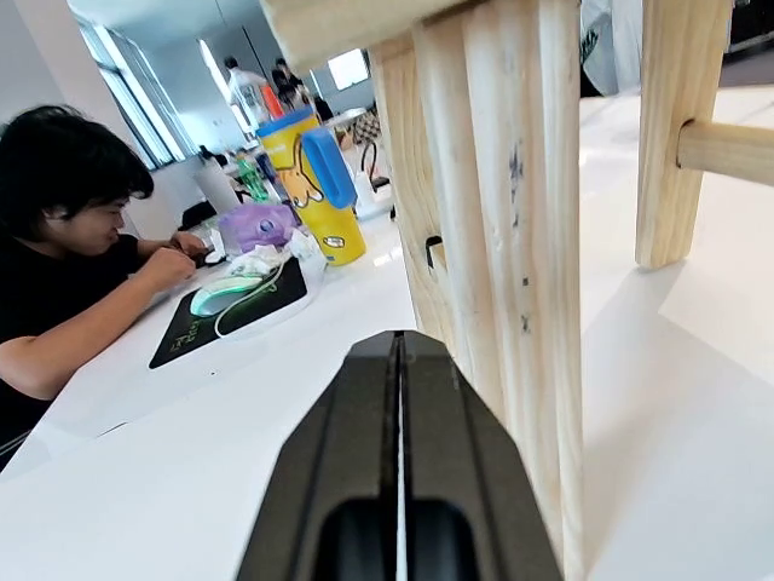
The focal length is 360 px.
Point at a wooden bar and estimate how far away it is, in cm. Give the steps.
Location: (729, 150)
Opposite edges: (724, 174), (730, 126)
Size in the image = sqrt((730 - 724)^2 + (174 - 126)^2) = 48 px
Real size: about 2.7 cm
Distance = focal length * real size / size in the image = 360 * 2.7 / 48 = 20.3 cm
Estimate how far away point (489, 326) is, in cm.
10.8
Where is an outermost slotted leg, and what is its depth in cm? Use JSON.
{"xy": [683, 30], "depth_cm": 20.8}
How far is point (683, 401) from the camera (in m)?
0.202
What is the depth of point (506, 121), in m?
0.083
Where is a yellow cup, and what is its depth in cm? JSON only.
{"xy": [334, 229], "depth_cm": 55.2}
